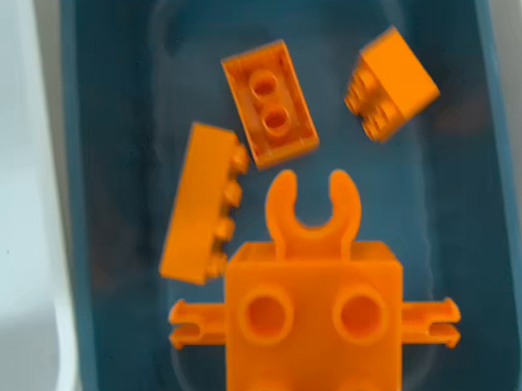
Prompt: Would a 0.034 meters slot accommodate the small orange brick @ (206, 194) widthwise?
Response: Yes

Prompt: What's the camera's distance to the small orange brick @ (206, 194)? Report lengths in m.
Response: 0.190

